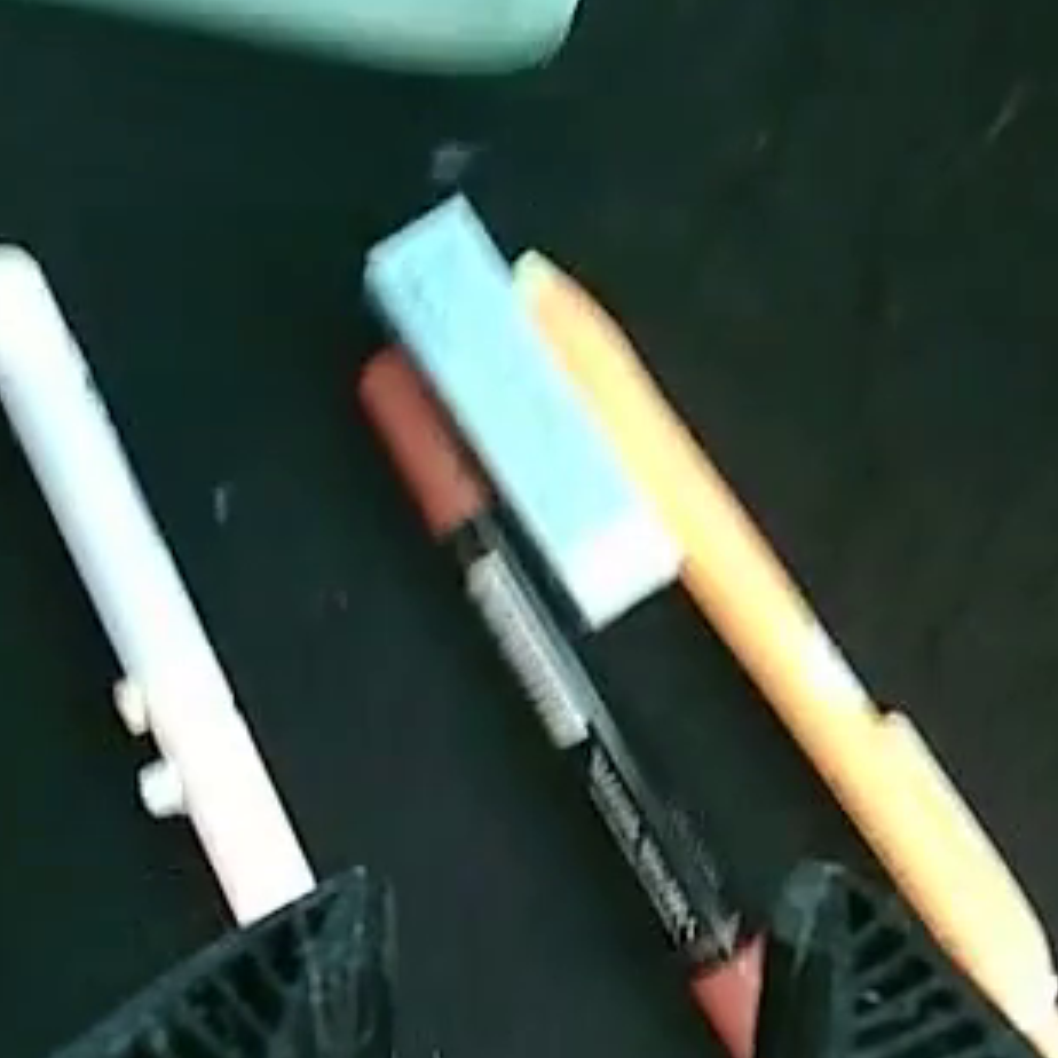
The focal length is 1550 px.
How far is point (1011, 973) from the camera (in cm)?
24.4
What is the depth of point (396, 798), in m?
0.249
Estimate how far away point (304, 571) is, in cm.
25.1
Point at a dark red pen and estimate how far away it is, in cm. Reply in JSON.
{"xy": [578, 740], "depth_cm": 24.8}
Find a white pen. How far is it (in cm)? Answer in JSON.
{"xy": [166, 668], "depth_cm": 23.7}
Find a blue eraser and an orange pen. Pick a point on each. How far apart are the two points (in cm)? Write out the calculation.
Blue eraser: pixel (523, 407), depth ~ 23.7 cm
Orange pen: pixel (802, 685), depth ~ 24.8 cm
Gap in the image plane ~ 6.2 cm
Depth gap = 24.8 - 23.7 = 1.1 cm
Total distance = sqrt(gap in the image plane**2 + depth gap**2) = sqrt(6.2**2 + 1.1**2) = 6.3 cm
